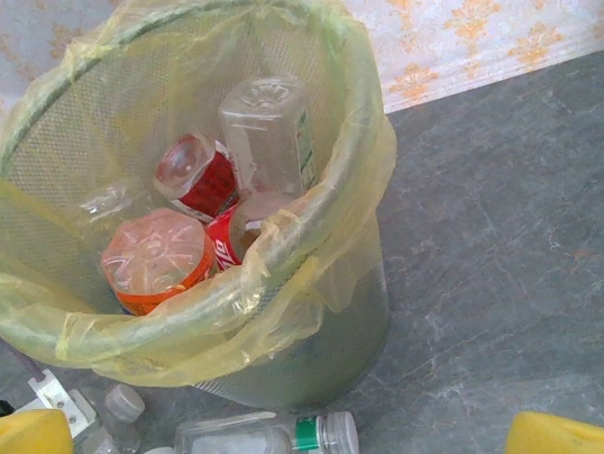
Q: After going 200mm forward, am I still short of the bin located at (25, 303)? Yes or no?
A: No.
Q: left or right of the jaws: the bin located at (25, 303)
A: Left.
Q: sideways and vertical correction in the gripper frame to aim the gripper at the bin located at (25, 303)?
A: 138mm left / 45mm down.
